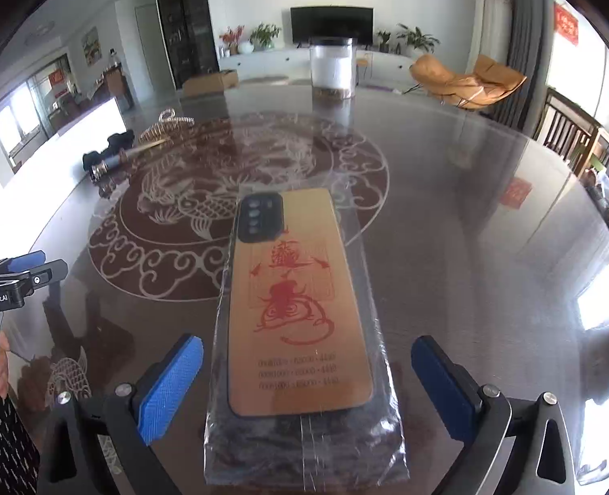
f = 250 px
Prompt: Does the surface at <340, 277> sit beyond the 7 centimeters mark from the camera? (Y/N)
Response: Y

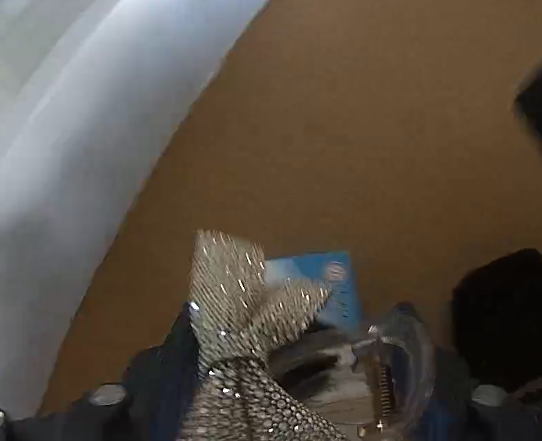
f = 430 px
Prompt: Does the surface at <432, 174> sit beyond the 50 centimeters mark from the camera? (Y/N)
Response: N

